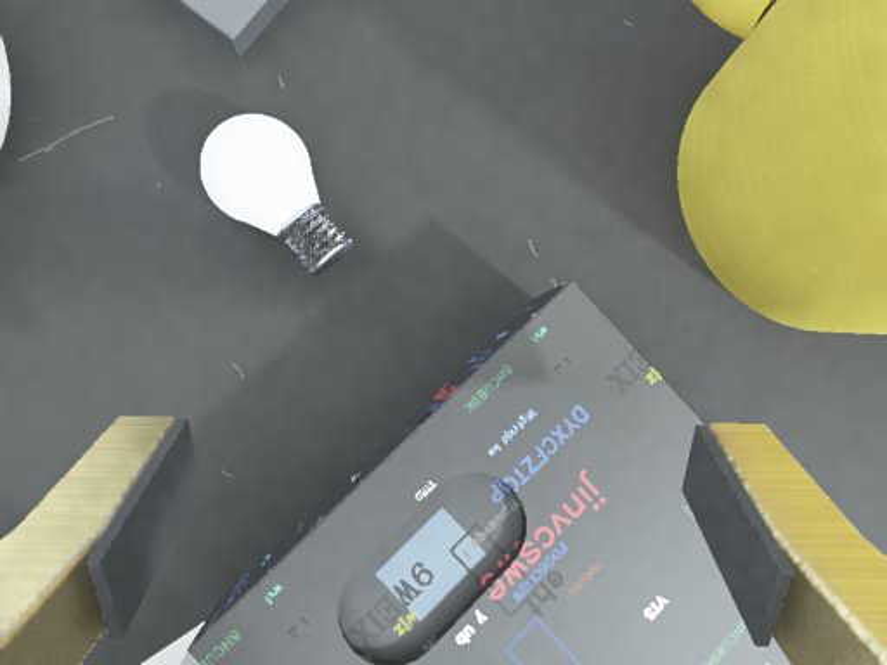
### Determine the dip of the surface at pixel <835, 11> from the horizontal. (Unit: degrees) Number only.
85

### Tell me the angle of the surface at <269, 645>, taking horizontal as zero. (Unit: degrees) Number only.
0

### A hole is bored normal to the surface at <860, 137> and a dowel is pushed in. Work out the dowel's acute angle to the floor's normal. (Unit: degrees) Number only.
86

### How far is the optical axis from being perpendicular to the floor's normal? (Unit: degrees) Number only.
80

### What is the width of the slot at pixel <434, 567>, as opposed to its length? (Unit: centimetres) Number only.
2.1

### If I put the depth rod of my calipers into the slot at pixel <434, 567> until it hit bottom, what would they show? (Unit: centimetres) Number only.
0.4

